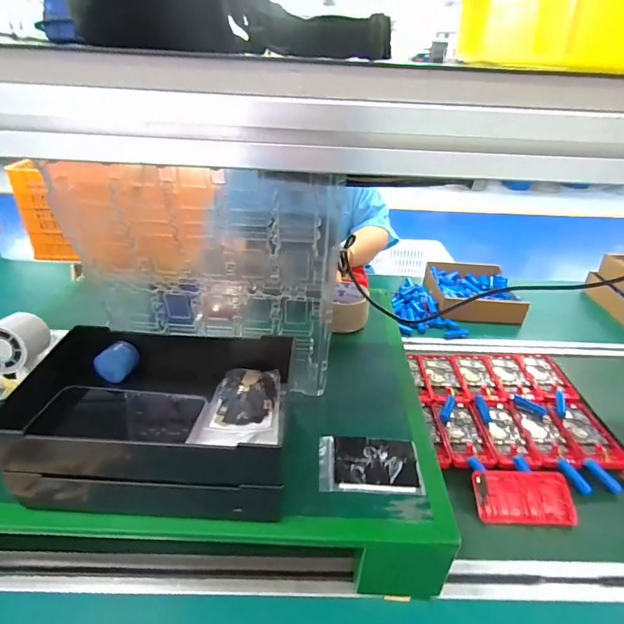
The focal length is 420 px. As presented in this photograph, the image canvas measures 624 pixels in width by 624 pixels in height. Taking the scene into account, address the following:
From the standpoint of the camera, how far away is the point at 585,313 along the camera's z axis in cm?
107.1

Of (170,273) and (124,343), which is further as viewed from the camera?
(124,343)

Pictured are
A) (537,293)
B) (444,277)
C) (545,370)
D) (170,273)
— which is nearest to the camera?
(170,273)

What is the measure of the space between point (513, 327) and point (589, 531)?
0.47 m

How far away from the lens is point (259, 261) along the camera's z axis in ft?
1.43

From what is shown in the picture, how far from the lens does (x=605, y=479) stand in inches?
22.31

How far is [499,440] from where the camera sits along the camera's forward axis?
61.5 centimetres

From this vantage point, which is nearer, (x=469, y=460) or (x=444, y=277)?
(x=469, y=460)

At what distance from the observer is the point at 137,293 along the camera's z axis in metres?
0.45

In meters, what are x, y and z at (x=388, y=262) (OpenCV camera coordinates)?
(0.422, -0.272, 2.287)

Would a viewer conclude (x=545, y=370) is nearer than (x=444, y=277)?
Yes

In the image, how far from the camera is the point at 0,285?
1280 mm

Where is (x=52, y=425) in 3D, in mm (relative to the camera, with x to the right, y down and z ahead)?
(-266, 117, 427)

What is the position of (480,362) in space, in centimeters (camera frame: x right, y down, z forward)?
(31.1, 9.3, 76.7)

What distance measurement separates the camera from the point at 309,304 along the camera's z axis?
0.46 metres

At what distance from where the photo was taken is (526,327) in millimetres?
1195

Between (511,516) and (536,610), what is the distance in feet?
0.33

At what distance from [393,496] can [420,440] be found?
0.08 meters

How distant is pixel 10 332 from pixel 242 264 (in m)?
0.29

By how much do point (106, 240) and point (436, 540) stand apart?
0.42 m

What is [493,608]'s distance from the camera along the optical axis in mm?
464

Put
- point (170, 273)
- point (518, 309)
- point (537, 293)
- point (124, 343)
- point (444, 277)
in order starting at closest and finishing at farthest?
point (170, 273), point (124, 343), point (518, 309), point (444, 277), point (537, 293)

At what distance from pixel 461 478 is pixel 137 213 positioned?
51.4 centimetres
